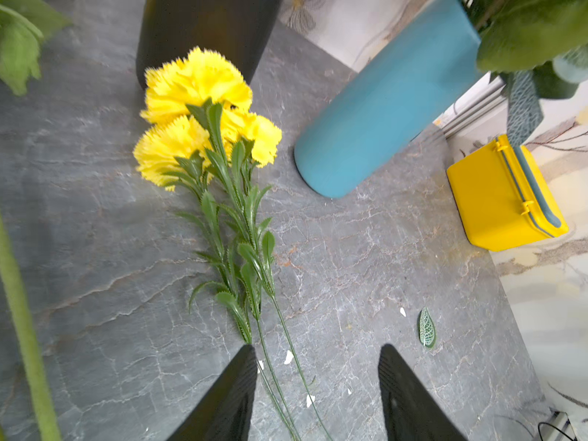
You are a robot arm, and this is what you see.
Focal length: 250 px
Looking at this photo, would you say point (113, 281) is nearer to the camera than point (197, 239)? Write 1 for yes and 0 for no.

1

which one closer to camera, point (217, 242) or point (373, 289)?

point (217, 242)

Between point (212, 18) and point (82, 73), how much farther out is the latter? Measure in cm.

4.8 centimetres

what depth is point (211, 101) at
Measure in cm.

18.8 centimetres

